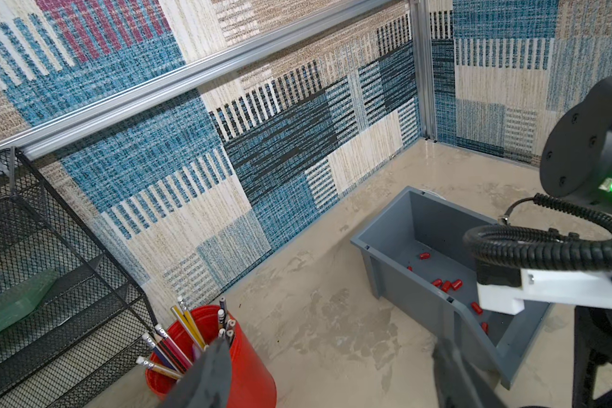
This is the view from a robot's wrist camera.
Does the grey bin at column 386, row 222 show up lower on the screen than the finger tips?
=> no
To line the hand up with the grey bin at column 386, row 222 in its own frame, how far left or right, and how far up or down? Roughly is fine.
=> 9 cm to the right, 21 cm down
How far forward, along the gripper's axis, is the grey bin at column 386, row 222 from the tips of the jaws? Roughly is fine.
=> 38 cm
